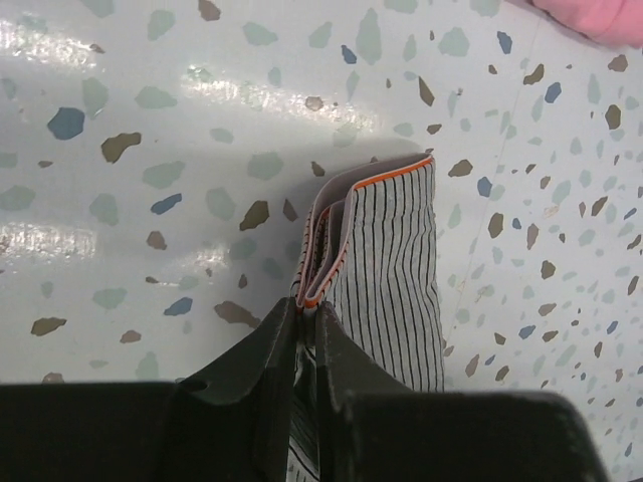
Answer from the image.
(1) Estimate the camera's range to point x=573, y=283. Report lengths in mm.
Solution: 341 millimeters.
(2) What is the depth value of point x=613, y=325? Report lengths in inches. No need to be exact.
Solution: 15 inches.
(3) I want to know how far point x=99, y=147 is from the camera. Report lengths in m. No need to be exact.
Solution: 0.18 meters.
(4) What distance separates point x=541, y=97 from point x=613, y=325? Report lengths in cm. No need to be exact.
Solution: 26 centimeters.
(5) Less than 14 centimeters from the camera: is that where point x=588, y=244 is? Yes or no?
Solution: No.
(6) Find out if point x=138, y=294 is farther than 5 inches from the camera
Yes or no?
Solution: Yes.
